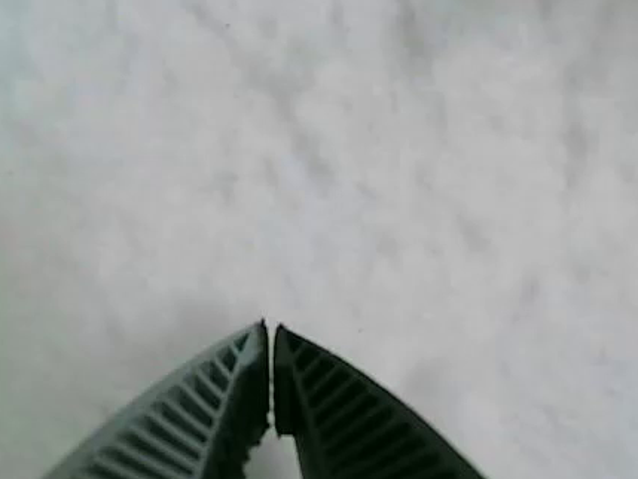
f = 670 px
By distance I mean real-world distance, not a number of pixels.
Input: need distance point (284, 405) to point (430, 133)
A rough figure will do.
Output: about 0.07 m
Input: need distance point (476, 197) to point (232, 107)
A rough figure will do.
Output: about 0.06 m
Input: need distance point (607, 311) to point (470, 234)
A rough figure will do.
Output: about 0.03 m
